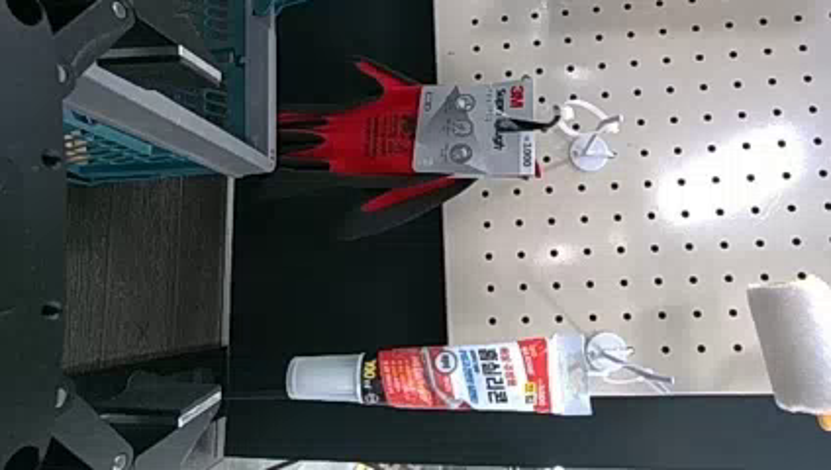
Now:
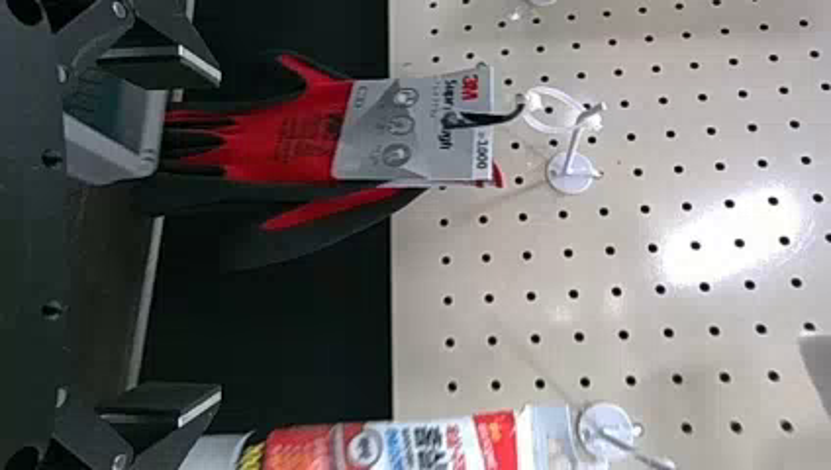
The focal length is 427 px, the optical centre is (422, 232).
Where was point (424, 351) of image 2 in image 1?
[471, 295]
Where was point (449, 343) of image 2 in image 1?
[490, 289]
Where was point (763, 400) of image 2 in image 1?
[723, 330]
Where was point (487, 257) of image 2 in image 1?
[519, 222]
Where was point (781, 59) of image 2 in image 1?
[774, 52]
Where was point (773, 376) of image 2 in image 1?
[732, 313]
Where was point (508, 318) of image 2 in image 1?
[536, 270]
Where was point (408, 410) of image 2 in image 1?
[460, 337]
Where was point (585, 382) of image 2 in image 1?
[592, 318]
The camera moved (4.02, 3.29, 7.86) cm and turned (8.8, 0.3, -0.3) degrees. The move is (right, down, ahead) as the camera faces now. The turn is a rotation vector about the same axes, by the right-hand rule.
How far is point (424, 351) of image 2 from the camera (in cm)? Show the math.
In image 1: (471, 295)
Lens distortion: small
Without the rotation = (471, 295) rotated by (-8.8, -0.3, 0.3) degrees = (470, 364)
Shift in x = 470 - 424 = 46 px
Pixels from centre = 470 - 422 = 48 px
Depth = (focal length × move right - pixels from centre × move ahead) / shift = (427 × 4.02 - 48 × 7.86) / 46 = (1716.54 - 377.28) / 46 = 1339.26 / 46 = 29.1 cm
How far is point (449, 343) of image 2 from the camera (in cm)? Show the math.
In image 1: (490, 289)
Lens distortion: small
Without the rotation = (490, 289) rotated by (-8.8, -0.3, 0.3) degrees = (489, 358)
Shift in x = 489 - 449 = 40 px
Pixels from centre = 489 - 422 = 67 px
Depth = (focal length × move right - pixels from centre × move ahead) / shift = (427 × 4.02 - 67 × 7.86) / 40 = (1716.54 - 526.62) / 40 = 1189.92 / 40 = 29.7 cm
